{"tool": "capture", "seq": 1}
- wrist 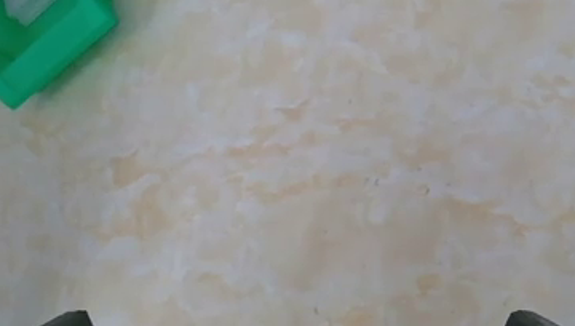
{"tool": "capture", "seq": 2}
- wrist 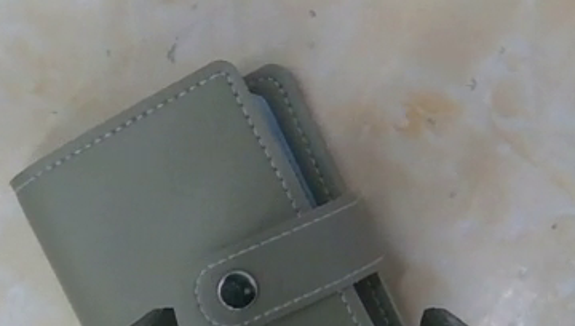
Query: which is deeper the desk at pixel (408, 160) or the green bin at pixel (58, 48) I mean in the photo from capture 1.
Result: The green bin
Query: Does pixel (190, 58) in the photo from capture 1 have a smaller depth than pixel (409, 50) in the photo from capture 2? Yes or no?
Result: No
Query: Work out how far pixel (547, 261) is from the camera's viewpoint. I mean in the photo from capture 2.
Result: Around 18.8 centimetres
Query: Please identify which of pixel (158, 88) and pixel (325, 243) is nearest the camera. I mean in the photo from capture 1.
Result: Pixel (325, 243)
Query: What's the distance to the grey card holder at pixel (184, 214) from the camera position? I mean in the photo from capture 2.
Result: Around 17.9 centimetres
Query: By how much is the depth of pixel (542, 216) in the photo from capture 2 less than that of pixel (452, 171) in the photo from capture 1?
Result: 22.4 centimetres
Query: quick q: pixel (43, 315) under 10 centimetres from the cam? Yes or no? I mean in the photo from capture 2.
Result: No
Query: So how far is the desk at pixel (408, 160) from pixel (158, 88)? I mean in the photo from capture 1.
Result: Around 22.3 centimetres
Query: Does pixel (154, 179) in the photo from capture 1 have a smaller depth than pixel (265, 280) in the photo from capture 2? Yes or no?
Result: No
